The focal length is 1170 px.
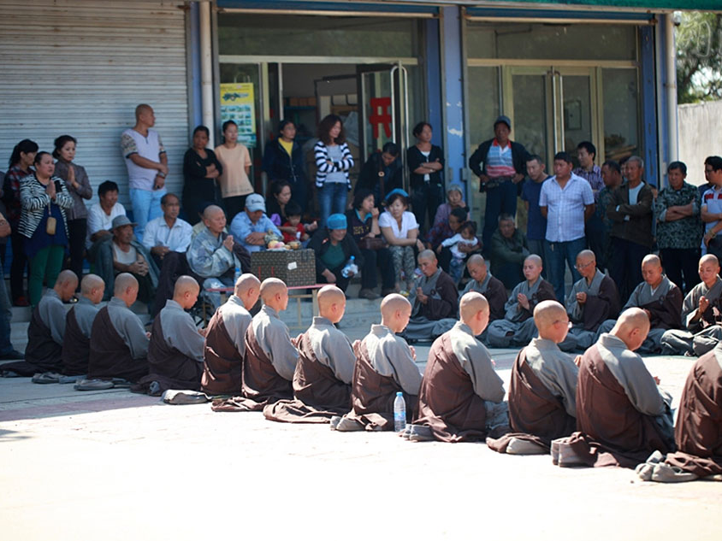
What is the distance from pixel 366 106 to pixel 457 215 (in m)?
2.41

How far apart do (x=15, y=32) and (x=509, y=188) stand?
7.01m

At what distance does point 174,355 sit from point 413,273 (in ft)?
18.5

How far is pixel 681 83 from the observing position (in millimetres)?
34242

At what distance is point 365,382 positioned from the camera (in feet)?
29.3

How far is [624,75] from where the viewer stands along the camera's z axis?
1941 centimetres

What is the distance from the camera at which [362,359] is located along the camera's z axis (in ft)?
29.4

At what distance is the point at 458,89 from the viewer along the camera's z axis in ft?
58.1

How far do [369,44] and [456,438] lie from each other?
10.4 metres

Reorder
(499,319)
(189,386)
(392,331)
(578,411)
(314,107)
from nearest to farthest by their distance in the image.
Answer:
(578,411), (392,331), (189,386), (499,319), (314,107)

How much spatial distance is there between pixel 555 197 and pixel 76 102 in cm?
638

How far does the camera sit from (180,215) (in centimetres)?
1575

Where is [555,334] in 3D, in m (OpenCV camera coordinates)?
(1.28, 0.42, 7.72)

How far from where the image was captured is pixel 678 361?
39.8 feet

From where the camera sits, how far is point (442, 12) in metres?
17.5

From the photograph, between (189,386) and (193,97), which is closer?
(189,386)

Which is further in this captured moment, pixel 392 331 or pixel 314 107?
pixel 314 107

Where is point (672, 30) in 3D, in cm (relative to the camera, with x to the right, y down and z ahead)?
(512, -395, 1919)

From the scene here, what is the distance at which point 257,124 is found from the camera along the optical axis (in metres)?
16.8

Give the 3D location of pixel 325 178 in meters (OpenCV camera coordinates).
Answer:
(-0.49, -1.27, 16.18)

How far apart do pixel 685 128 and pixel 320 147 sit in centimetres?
1672

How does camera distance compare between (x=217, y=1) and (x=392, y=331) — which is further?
(x=217, y=1)

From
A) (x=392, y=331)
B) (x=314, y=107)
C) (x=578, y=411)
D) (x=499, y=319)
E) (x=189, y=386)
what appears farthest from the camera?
(x=314, y=107)
